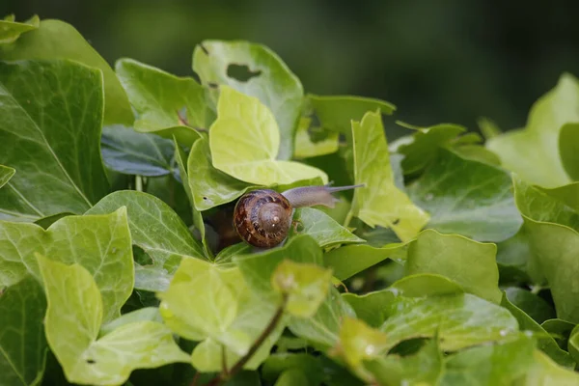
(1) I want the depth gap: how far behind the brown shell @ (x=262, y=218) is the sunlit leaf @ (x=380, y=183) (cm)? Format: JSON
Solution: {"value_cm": 7.3}
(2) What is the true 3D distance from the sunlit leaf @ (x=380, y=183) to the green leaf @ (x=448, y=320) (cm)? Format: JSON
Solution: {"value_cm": 11.4}
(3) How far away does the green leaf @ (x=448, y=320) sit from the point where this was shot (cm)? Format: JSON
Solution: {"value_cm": 43.2}
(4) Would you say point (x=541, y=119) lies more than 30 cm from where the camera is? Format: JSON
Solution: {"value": true}
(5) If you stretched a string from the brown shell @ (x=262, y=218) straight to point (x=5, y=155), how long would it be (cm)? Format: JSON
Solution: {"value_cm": 13.3}
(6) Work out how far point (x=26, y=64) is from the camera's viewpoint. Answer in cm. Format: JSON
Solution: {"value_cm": 50.8}
